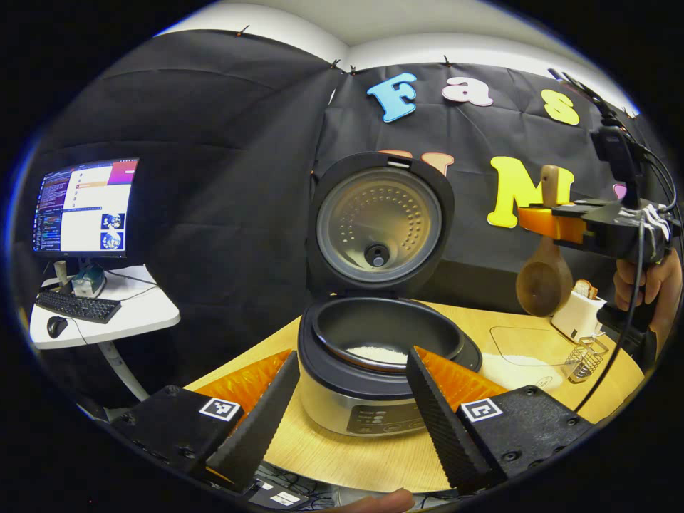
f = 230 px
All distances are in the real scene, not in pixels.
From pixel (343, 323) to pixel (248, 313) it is 73.0 cm.
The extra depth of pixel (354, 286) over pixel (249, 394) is 26.9 cm.
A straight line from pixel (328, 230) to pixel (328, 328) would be 15.5 cm long.
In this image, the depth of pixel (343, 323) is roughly 31.8 cm.
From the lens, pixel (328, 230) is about 32.4 cm away.
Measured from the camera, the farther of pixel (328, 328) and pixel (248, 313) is pixel (248, 313).
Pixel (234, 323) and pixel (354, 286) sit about 75.9 cm from each other.
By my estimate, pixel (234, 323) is 86.7 cm from the camera.
